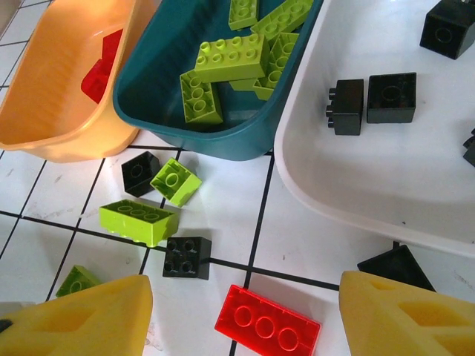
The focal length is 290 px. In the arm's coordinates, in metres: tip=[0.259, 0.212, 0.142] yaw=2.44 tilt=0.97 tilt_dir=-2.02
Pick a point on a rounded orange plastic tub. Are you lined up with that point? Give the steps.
Rounded orange plastic tub: at (52, 122)
Going straight down, the gripper lands at: (309, 308)
Offset right in the image: about -0.297 m
Offset up in the image: about 0.229 m
Image right, in the arm's axes = (cos(yaw), sin(yaw)) = (cos(2.44), sin(2.44)) = (-0.764, 0.645)
Image up, in the arm's axes = (-sin(yaw), cos(yaw)) = (-0.645, -0.764)
Move = offset right * image right + offset up * image up = -0.297 * (-0.764, 0.645) + 0.229 * (-0.645, -0.764) = (0.079, -0.367) m
Target = tip + move = (0.259, 0.212) + (0.079, -0.367) = (0.338, -0.155) m
Distance to move = sqrt(0.079^2 + (-0.367)^2) = 0.375 m
Lined up (within 0.02 m)? 0.375 >= 0.02, so no
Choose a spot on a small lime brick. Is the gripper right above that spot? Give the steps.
Small lime brick: at (175, 182)
Going straight down, the gripper lands at: (309, 308)
Offset right in the image: about -0.100 m
Offset up in the image: about 0.104 m
Image right, in the arm's axes = (cos(yaw), sin(yaw)) = (cos(2.44), sin(2.44)) = (-0.764, 0.645)
Image up, in the arm's axes = (-sin(yaw), cos(yaw)) = (-0.645, -0.764)
Move = offset right * image right + offset up * image up = -0.100 * (-0.764, 0.645) + 0.104 * (-0.645, -0.764) = (0.009, -0.144) m
Target = tip + move = (0.259, 0.212) + (0.009, -0.144) = (0.268, 0.068) m
Distance to move = sqrt(0.009^2 + (-0.144)^2) = 0.144 m
Lined up (within 0.02 m)? 0.144 >= 0.02, so no
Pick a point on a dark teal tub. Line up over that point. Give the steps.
Dark teal tub: at (147, 93)
Going straight down, the gripper lands at: (309, 308)
Offset right in the image: about -0.130 m
Offset up in the image: about 0.202 m
Image right, in the arm's axes = (cos(yaw), sin(yaw)) = (cos(2.44), sin(2.44)) = (-0.764, 0.645)
Image up, in the arm's axes = (-sin(yaw), cos(yaw)) = (-0.645, -0.764)
Move = offset right * image right + offset up * image up = -0.130 * (-0.764, 0.645) + 0.202 * (-0.645, -0.764) = (-0.031, -0.238) m
Target = tip + move = (0.259, 0.212) + (-0.031, -0.238) = (0.228, -0.026) m
Distance to move = sqrt((-0.031)^2 + (-0.238)^2) = 0.240 m
Lined up before moving (within 0.02 m)? 0.240 >= 0.02, so no
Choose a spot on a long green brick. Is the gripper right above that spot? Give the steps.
Long green brick: at (238, 58)
Going straight down, the gripper lands at: (309, 308)
Offset right in the image: about -0.028 m
Offset up in the image: about 0.195 m
Image right, in the arm's axes = (cos(yaw), sin(yaw)) = (cos(2.44), sin(2.44)) = (-0.764, 0.645)
Image up, in the arm's axes = (-sin(yaw), cos(yaw)) = (-0.645, -0.764)
Move = offset right * image right + offset up * image up = -0.028 * (-0.764, 0.645) + 0.195 * (-0.645, -0.764) = (-0.104, -0.167) m
Target = tip + move = (0.259, 0.212) + (-0.104, -0.167) = (0.155, 0.045) m
Distance to move = sqrt((-0.104)^2 + (-0.167)^2) = 0.197 m
Lined up (within 0.02 m)? 0.197 >= 0.02, so no
